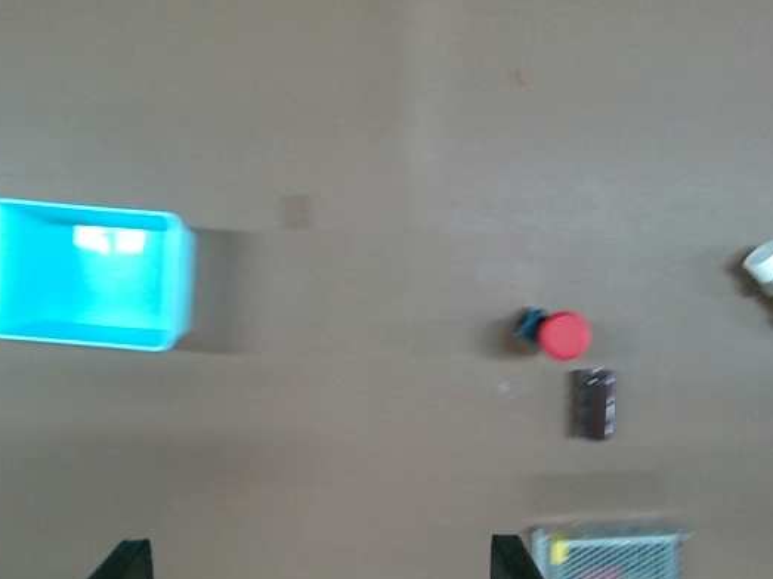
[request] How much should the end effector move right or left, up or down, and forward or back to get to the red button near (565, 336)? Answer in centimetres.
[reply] Right by 16.7 centimeters, up by 3.7 centimeters, forward by 27.9 centimeters.
